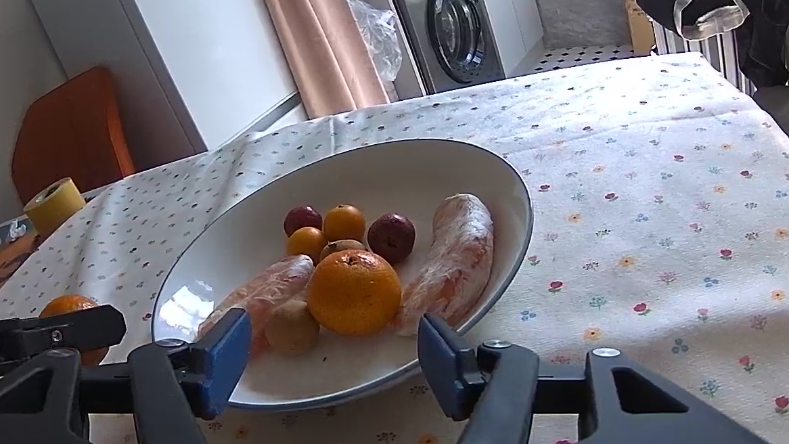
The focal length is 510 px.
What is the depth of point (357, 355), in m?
0.23
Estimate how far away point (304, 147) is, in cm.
50.2
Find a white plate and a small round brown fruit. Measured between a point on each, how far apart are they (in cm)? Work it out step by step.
White plate: at (409, 178), depth ≈ 31.6 cm
Small round brown fruit: at (390, 236), depth ≈ 26.9 cm
Offset in the image plane ≈ 3.7 cm
Depth offset = 31.6 - 26.9 = 4.7 cm
Total distance = √(offset in the image plane² + depth offset²) = √(3.7² + 4.7²) = 6.0 cm
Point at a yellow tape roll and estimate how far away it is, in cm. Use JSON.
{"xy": [59, 200], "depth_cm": 58.4}
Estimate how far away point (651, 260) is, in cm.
20.6
